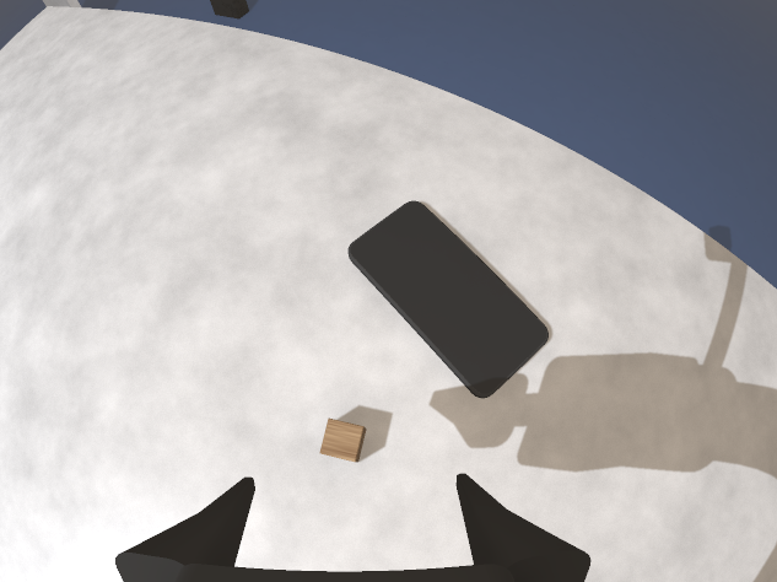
The off-center distance of the block at <343, 440> from the gripper centerline is 1.0 cm to the left.
Along where the gripper points, the separation between its tips and the block at <343, 440> is 8.3 cm.
Seen from the wrist camera, the phone at <449, 297> is offset from the fingertips by 6.2 cm to the right.
To aim the arm at the spot at <33, 477>, jog it 28.1 cm to the left and 8.6 cm down.
Measured from the fingertips, the spot at <70, 560> is 27.8 cm away.
Relative to my fingers, the spot at <161, 468> is on my left.
The fingertips would come level with the phone at <449, 297> after a forward move of 14.4 cm.
